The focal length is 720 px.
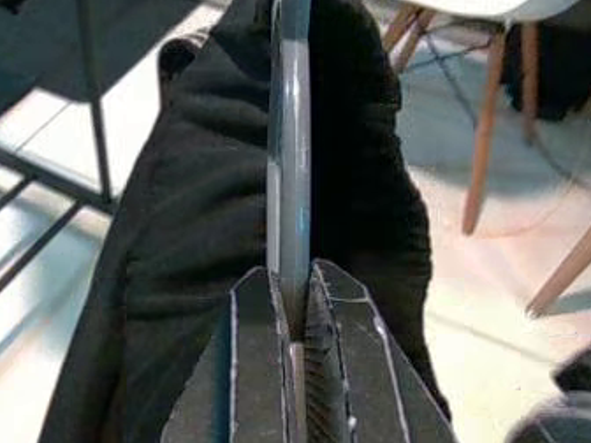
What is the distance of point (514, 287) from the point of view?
1.365 metres

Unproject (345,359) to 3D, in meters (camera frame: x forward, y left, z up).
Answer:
(0.081, -0.005, -0.016)

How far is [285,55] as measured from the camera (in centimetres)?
12.0

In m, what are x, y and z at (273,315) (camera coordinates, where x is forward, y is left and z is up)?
(0.088, 0.003, -0.012)

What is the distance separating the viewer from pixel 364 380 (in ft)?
0.260

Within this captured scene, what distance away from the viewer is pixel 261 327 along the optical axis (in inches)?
3.35

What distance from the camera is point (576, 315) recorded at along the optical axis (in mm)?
1338

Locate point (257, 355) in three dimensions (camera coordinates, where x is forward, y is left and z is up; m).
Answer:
(0.080, 0.004, -0.015)

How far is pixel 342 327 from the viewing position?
8.6 cm

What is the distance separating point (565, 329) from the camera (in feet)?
4.308

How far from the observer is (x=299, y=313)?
0.100 meters

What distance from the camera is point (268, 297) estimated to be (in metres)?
0.092
